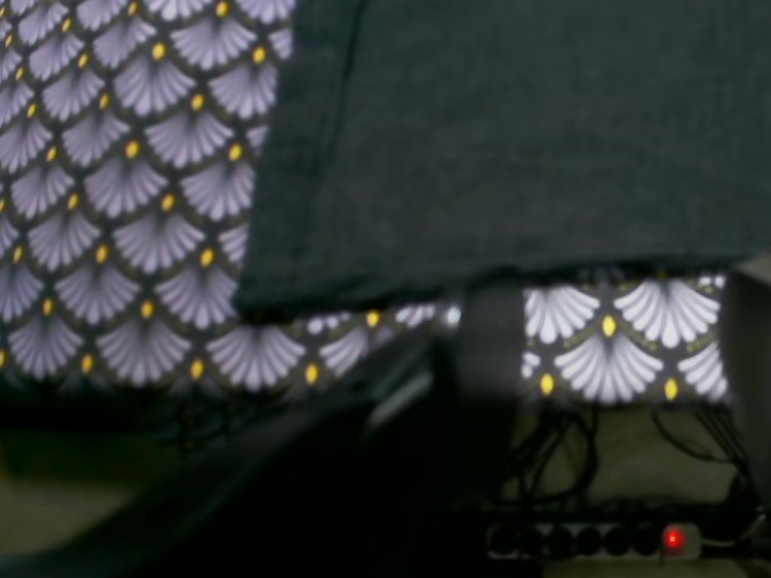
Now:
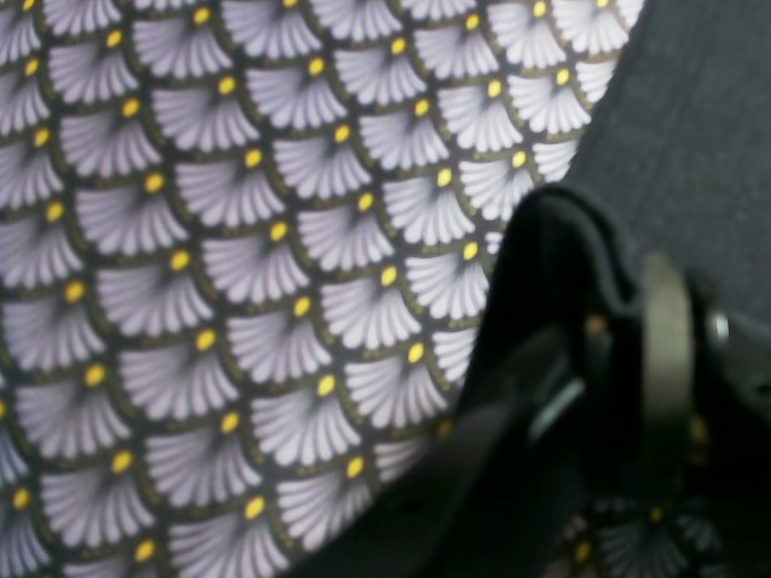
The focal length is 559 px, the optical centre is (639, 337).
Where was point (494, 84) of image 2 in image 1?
out of view
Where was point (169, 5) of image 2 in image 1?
out of view
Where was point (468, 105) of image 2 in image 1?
out of view
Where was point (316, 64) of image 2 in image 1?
out of view
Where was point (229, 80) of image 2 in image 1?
out of view
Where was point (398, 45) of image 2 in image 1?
out of view
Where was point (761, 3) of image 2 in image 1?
out of view
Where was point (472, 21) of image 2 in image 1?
out of view
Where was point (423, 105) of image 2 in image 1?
out of view
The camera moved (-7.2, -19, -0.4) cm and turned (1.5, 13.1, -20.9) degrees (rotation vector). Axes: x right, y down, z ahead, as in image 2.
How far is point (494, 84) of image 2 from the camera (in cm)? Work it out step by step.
In image 1: out of view, so can't triangulate
Depth by eye: about 20.5 cm
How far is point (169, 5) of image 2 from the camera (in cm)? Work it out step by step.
In image 1: out of view, so can't triangulate
Depth by eye: about 18.6 cm
